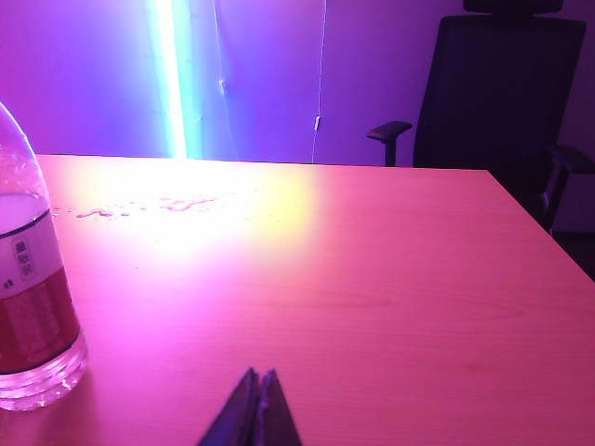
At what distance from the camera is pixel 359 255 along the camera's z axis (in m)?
0.474

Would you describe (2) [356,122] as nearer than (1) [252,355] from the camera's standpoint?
No

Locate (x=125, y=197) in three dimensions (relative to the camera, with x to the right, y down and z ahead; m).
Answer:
(-0.239, -0.035, 0.600)

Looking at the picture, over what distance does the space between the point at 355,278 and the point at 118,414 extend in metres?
0.241

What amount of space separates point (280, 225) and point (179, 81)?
4.650 ft

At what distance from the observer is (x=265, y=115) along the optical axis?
1790mm

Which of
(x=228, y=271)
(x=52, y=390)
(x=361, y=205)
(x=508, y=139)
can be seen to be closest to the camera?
(x=52, y=390)

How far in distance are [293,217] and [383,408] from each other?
30.5cm

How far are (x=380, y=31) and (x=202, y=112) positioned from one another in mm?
776

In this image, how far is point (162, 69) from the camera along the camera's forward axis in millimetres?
1718

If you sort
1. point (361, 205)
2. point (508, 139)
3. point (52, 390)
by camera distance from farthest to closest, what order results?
1. point (508, 139)
2. point (361, 205)
3. point (52, 390)

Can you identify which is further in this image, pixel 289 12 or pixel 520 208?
pixel 289 12

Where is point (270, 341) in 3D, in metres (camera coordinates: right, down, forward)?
(-0.022, 0.096, 0.346)

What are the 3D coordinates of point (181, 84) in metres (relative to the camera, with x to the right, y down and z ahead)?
(-0.469, -0.561, 1.744)

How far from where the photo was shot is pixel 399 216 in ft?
1.865

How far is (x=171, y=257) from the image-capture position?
18.08 inches

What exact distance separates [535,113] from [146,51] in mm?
1454

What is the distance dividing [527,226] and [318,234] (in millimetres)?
272

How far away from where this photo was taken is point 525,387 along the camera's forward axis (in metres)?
0.310

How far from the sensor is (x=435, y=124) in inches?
60.15

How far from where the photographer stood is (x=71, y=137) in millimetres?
1831

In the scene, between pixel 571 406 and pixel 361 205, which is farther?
pixel 361 205

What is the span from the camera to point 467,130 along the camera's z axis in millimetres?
1506
